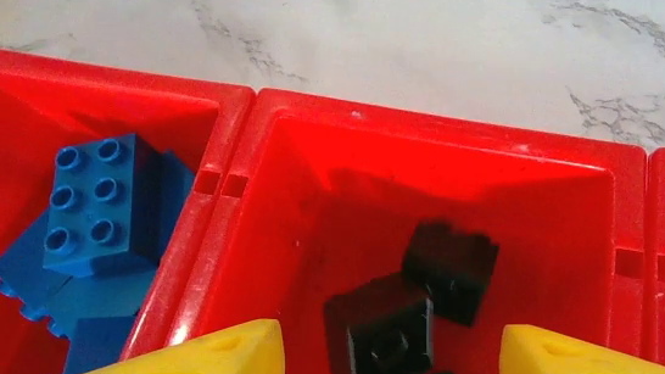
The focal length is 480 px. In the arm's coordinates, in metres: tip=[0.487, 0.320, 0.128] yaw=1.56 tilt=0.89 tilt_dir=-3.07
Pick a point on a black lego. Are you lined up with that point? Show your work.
Black lego: pixel (380, 335)
Going straight down, the gripper lands at: (417, 368)
Error right in the image ≈ -0.010 m
Error up in the image ≈ 0.009 m
Image right, in the arm's axes = (cos(yaw), sin(yaw)) = (cos(1.56), sin(1.56)) = (0.011, 1.000)
Image up, in the arm's axes = (-sin(yaw), cos(yaw)) = (-1.000, 0.011)
Move = error right × image right + error up × image up = -0.010 × (0.011, 1.000) + 0.009 × (-1.000, 0.011) = (-0.009, -0.010) m
Goal = tip + move = (0.487, 0.320) + (-0.009, -0.010) = (0.478, 0.310) m
Distance to move = √((-0.009)² + (-0.010)²) = 0.013 m
Lined up (within 0.02 m)? 0.013 < 0.02, so yes
